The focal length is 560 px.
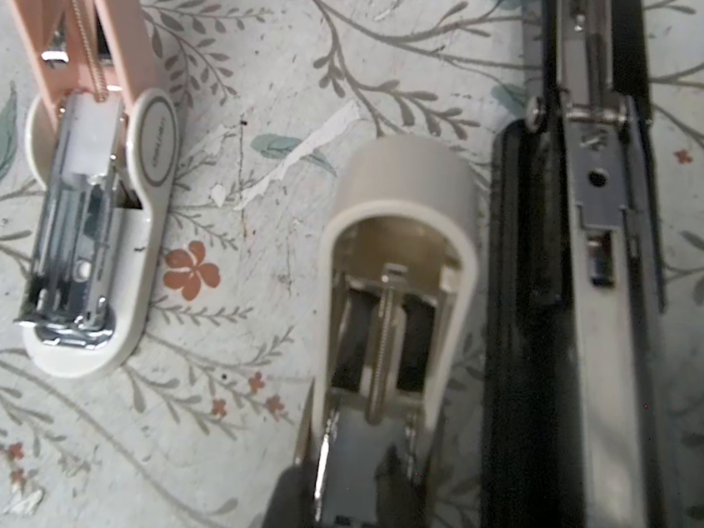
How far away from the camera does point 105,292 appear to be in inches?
5.18

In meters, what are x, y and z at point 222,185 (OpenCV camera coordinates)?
(-0.035, -0.020, 0.148)

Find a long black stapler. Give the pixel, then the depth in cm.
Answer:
[589, 214], 11.4 cm

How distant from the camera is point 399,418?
103 mm

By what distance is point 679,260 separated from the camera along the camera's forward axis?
0.138 meters

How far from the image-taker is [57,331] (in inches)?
5.17

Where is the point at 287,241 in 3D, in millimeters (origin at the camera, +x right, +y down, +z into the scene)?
(-17, -6, 144)

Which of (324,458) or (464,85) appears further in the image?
(464,85)

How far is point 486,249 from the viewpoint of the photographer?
0.465 ft

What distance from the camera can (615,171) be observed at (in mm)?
115

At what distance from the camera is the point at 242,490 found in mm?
134

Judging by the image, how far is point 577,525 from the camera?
104mm

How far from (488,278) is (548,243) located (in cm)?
2.4

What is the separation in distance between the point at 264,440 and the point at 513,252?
0.071m

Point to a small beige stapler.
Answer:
(396, 231)

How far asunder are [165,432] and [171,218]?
49mm

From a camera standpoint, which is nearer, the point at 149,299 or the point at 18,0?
the point at 18,0

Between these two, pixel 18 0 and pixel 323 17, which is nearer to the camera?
pixel 18 0

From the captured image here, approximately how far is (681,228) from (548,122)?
1.91 inches
